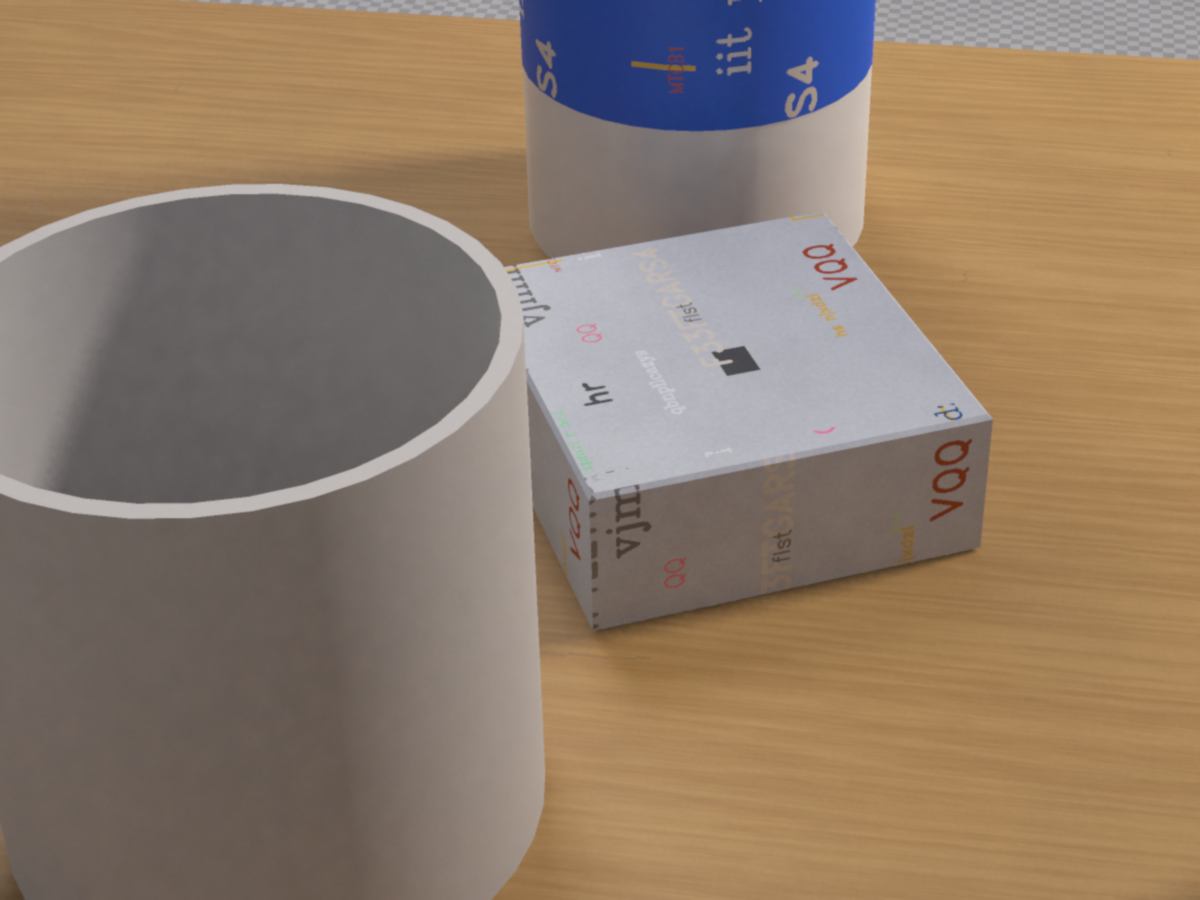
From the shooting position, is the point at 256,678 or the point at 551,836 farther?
the point at 551,836

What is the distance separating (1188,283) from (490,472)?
23.2cm

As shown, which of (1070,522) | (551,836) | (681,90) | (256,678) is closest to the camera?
(256,678)

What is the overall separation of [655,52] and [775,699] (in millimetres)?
142

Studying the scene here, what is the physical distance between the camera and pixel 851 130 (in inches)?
18.56

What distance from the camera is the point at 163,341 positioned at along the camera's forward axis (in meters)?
0.349

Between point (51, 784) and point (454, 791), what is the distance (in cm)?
5.6

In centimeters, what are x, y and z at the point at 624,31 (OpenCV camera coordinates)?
(0.5, -8.3, 44.3)

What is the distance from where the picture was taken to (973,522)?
398mm

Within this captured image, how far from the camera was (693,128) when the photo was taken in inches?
17.78

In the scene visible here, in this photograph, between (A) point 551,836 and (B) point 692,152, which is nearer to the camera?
(A) point 551,836

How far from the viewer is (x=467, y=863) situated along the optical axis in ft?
1.068

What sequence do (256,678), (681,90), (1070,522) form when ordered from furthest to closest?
(681,90)
(1070,522)
(256,678)

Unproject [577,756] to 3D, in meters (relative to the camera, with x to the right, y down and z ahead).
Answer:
(-0.004, 0.050, 0.360)

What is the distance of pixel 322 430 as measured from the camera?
0.362 m

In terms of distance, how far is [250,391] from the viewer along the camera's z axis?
0.358 m

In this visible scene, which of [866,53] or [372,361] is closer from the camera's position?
[372,361]

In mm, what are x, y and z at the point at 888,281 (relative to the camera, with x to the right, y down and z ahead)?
(62, -36, 480)

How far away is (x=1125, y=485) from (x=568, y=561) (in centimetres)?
10.8

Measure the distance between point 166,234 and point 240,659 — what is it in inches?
3.28

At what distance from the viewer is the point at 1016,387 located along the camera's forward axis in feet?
1.461

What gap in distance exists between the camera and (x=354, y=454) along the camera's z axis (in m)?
0.363

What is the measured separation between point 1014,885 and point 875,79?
0.275 m
